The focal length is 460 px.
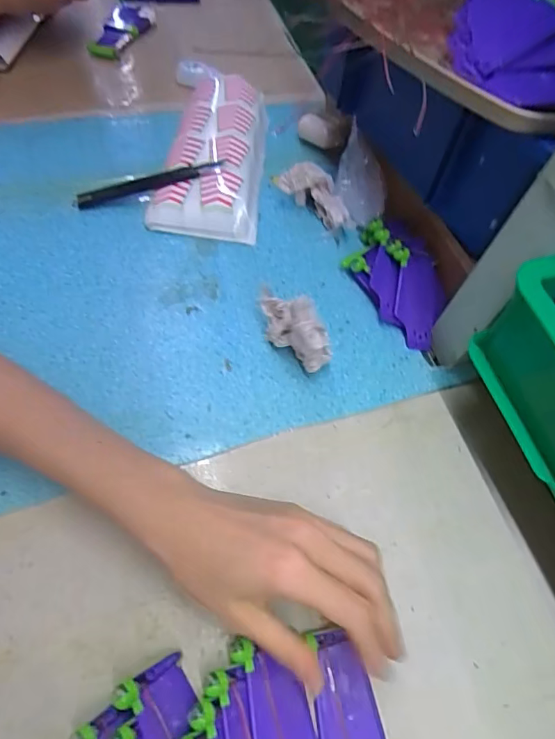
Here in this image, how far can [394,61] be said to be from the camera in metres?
0.308

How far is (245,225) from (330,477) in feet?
0.820

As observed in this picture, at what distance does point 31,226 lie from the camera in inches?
17.09

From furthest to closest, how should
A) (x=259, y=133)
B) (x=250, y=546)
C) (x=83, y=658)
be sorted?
(x=259, y=133) > (x=83, y=658) > (x=250, y=546)

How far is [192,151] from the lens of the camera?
47.7 centimetres

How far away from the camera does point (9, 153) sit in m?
0.488

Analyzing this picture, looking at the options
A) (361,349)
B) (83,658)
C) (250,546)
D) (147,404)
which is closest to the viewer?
(250,546)

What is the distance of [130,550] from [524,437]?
0.271m

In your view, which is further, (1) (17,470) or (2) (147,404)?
(2) (147,404)

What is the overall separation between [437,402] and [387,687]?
8.22 inches

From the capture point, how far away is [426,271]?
42.6cm

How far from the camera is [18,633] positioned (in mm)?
275

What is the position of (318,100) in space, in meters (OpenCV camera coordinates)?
(0.050, -0.333, 0.581)

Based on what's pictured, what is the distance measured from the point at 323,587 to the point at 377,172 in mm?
388

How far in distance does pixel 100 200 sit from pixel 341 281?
249mm

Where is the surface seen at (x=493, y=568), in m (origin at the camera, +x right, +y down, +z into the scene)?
(0.150, 0.138, 0.325)

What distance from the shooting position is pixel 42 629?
27.7 cm

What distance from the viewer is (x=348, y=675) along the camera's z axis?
28.0 centimetres

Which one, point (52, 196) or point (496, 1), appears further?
point (52, 196)

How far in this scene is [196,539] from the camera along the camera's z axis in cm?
24.9

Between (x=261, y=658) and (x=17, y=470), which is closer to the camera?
(x=261, y=658)

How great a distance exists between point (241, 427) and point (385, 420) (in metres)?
0.116

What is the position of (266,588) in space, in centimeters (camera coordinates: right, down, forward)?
(-0.6, 11.3, 23.9)
